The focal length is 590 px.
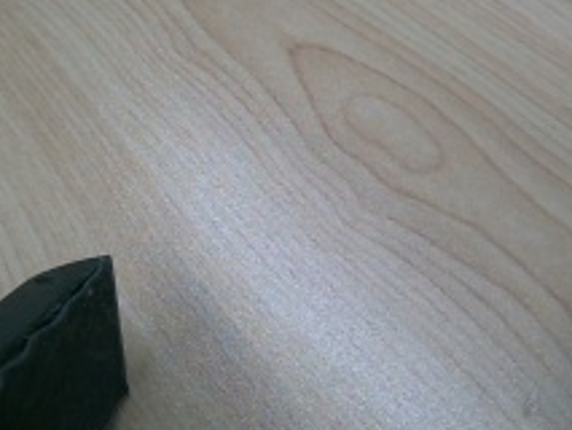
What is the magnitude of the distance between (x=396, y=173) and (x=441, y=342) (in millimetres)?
36

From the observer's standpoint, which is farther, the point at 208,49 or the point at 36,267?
the point at 208,49

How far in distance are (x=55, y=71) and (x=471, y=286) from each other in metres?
0.101

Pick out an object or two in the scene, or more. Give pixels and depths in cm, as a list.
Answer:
- worktop [304,192]: 11.5 cm

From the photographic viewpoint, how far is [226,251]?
11.0cm

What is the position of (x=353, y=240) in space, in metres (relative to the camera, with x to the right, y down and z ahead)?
(0.013, 0.005, 0.109)

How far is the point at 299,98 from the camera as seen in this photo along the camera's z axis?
12.7 centimetres

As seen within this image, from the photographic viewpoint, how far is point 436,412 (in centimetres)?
9.1

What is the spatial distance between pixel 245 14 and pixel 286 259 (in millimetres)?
65

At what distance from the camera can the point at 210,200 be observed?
0.116 m

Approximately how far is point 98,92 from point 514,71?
9.1 cm

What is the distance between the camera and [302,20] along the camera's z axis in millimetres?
139

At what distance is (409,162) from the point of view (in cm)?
11.7

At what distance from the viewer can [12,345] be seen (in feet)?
0.212

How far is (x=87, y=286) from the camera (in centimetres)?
7.8

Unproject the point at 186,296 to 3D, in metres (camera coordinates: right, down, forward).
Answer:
(-0.017, 0.015, 0.106)

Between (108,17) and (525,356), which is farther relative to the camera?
(108,17)

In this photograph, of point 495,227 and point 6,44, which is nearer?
point 495,227
